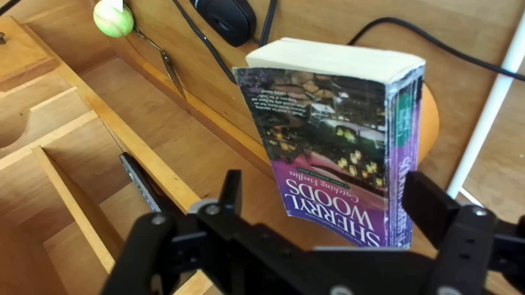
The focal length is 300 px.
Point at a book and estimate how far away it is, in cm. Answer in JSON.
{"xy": [332, 94], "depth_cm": 16.7}
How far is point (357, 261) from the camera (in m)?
0.090
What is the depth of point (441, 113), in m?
0.213
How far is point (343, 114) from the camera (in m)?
0.172
